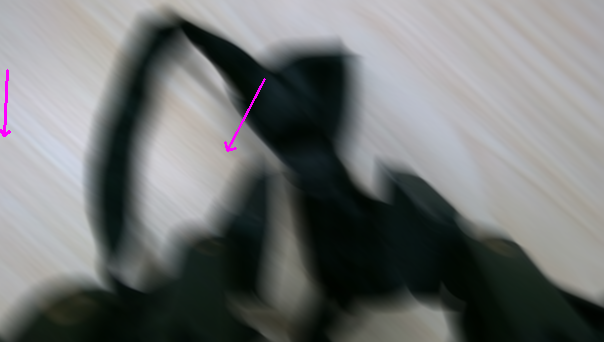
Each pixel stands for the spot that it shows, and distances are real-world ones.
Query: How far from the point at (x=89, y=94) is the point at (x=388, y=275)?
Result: 13.5 centimeters
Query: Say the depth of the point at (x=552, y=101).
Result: 13.2 centimeters
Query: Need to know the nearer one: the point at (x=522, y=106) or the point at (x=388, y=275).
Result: The point at (x=388, y=275)
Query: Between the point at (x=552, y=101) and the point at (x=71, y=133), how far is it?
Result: 20.1 centimeters
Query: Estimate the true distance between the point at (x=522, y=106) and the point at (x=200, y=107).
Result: 13.6 centimeters
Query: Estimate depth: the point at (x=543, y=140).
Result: 13.2 centimeters
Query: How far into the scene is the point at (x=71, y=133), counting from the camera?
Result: 12.4 centimeters
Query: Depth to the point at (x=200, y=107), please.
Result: 12.6 centimeters
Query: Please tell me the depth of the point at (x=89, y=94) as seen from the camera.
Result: 12.5 centimeters
